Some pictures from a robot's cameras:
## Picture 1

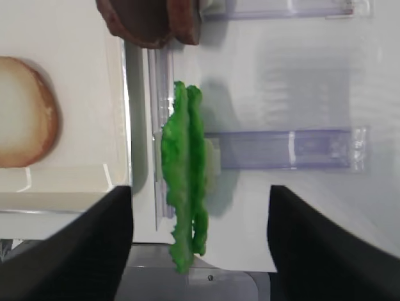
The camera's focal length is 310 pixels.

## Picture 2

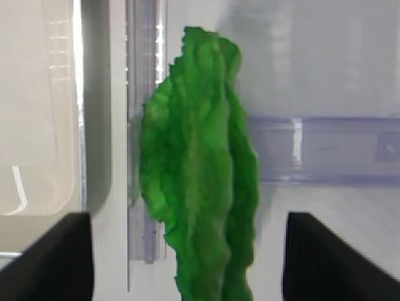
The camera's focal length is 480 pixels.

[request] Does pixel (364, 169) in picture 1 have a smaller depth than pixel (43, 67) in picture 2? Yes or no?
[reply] No
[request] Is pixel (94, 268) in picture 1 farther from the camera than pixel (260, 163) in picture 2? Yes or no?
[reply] No
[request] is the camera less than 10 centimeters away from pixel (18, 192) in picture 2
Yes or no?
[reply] No
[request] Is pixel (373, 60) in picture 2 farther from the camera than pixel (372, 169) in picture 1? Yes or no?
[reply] No
